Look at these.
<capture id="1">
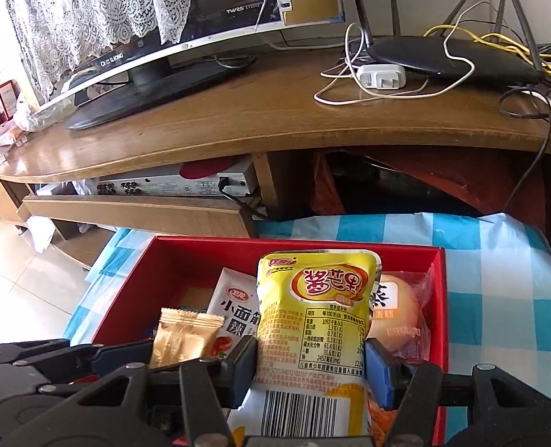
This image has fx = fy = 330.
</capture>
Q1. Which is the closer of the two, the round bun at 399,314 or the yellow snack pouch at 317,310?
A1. The yellow snack pouch

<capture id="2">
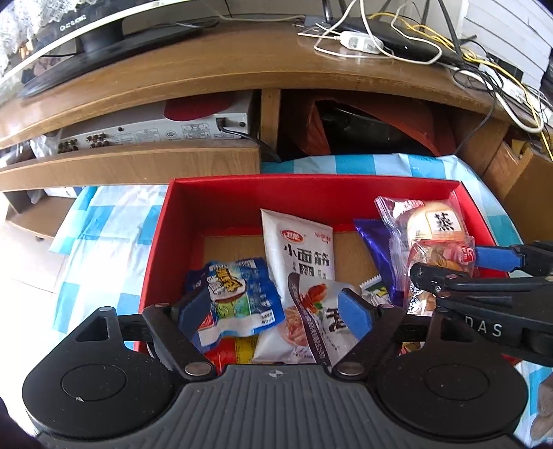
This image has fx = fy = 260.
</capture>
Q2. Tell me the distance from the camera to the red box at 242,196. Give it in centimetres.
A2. 21.7cm

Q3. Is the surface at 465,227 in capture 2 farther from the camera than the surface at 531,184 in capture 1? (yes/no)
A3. No

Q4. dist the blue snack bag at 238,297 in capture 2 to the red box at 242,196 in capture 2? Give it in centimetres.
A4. 8.6cm

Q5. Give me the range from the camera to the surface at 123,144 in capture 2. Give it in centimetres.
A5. 26.5cm

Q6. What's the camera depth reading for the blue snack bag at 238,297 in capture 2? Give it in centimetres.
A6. 17.6cm

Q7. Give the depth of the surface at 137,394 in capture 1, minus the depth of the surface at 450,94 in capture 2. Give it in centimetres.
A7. -15.1cm

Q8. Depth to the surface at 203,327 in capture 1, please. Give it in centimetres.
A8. 20.3cm

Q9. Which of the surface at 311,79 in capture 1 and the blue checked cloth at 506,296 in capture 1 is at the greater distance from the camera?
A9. The surface at 311,79 in capture 1

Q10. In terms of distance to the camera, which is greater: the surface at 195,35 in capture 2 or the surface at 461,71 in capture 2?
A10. The surface at 195,35 in capture 2

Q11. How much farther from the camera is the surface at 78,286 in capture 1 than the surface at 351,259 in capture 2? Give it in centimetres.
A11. 61.3cm

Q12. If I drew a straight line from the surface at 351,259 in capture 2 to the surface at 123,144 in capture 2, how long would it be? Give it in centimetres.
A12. 29.1cm

